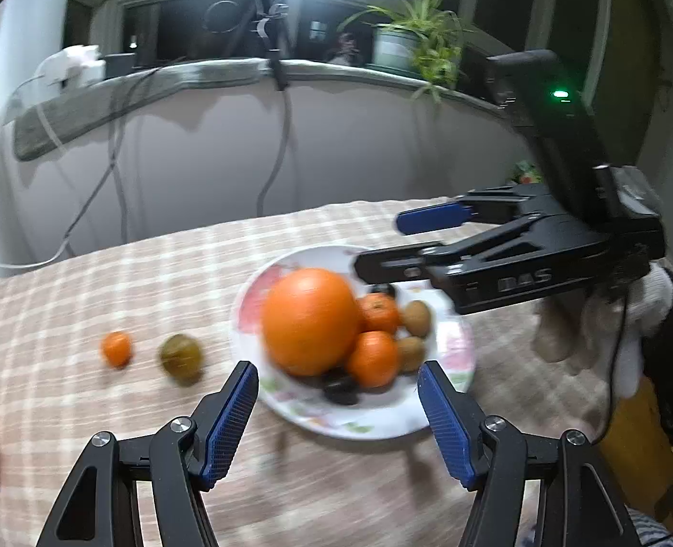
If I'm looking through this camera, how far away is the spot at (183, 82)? 30.6 centimetres
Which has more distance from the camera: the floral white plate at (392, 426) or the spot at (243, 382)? The floral white plate at (392, 426)
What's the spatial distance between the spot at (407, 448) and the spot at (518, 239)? 14.6 centimetres
